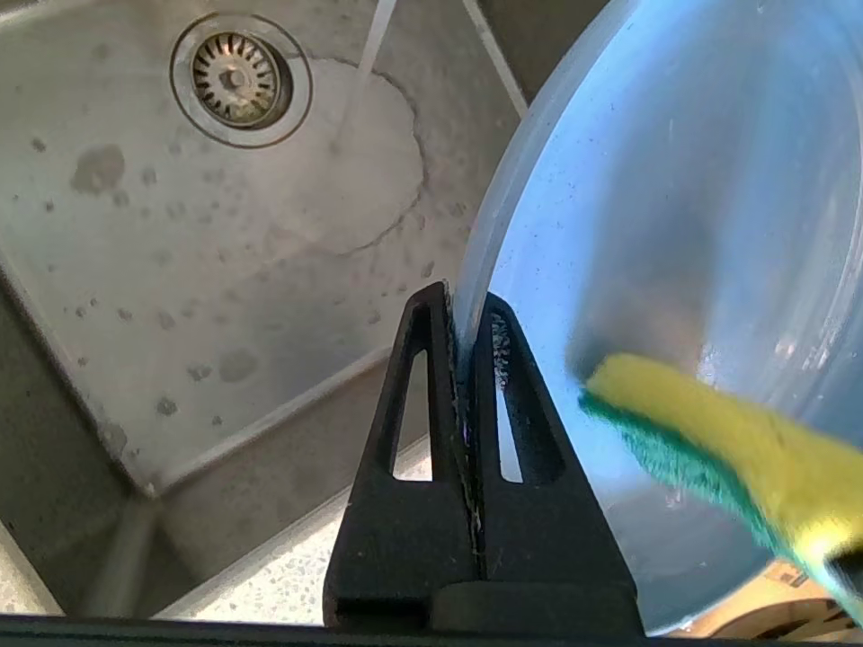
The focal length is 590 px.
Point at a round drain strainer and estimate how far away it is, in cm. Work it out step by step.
Location: (242, 75)
Edge pixels: (195, 80), (290, 80)
Size in the image = 290 − 195 = 95 px
Real size ≈ 8.1 cm
Depth = focal length × real size / size in the image = 590 × 8.1 / 95 = 50.3 cm
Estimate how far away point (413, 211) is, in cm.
54.3
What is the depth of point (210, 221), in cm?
48.7
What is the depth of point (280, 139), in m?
0.511
